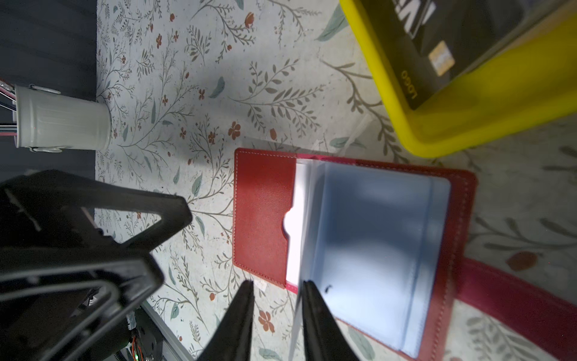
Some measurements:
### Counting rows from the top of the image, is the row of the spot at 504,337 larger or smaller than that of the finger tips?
larger

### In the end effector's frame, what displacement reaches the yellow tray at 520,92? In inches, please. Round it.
4 to the right; 3 up; 1 forward

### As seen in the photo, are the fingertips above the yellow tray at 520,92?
no

